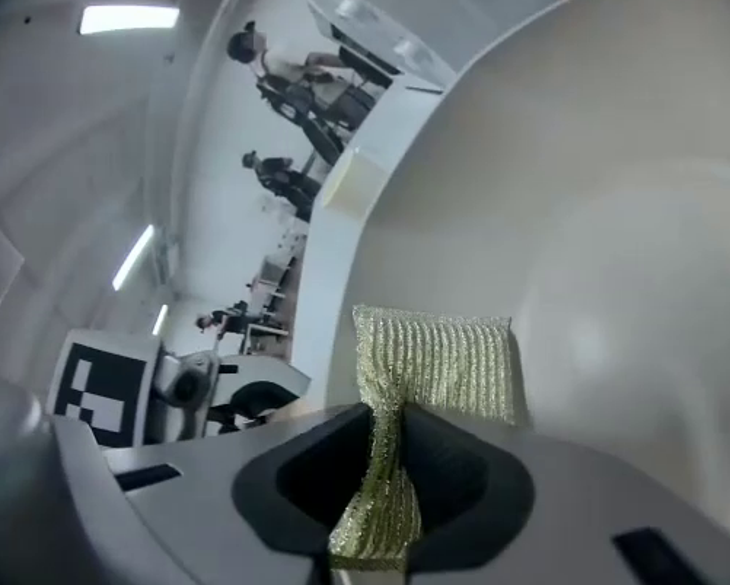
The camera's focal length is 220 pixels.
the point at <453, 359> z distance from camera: 0.113 meters
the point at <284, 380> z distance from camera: 0.172 meters
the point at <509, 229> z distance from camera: 0.119 meters
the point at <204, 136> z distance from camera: 2.815 meters
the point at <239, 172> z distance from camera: 3.382 meters
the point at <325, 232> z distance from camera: 0.583 meters
